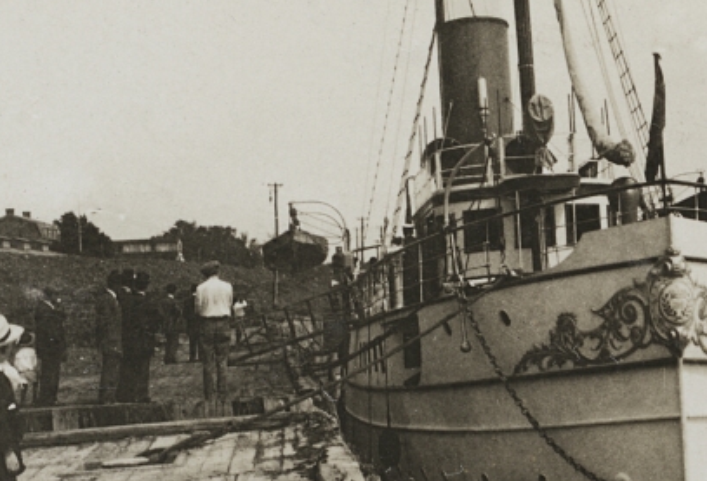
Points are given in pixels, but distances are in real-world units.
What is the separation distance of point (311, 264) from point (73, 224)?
42131mm

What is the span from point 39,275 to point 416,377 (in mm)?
35525

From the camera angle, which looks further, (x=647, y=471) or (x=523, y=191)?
(x=523, y=191)

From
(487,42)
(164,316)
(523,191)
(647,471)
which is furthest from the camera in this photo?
(164,316)

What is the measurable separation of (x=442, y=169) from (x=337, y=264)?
10.0 metres

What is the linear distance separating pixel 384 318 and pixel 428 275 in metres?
0.97

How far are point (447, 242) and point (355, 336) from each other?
5248mm

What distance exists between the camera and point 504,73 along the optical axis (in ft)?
42.1

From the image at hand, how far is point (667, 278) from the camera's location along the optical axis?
7.46 meters

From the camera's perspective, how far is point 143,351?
1201 cm

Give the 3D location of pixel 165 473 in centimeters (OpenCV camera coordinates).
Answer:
(-149, 185, 739)

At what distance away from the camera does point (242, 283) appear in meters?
49.0

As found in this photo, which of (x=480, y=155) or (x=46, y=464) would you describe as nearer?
(x=46, y=464)

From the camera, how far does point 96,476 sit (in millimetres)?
7384

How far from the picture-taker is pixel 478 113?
12.5m

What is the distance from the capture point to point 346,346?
45.2 feet

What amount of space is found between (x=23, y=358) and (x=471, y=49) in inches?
335

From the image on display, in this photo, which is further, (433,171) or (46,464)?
(433,171)

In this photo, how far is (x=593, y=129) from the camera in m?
10.1

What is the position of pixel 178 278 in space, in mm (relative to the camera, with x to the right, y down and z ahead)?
(-8973, 1954, 48012)

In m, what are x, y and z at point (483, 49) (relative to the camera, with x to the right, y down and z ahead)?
(1.69, -2.48, 12.64)

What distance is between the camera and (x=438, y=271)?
34.5 feet

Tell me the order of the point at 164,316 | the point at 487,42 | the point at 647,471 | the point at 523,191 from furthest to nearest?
the point at 164,316 → the point at 487,42 → the point at 523,191 → the point at 647,471
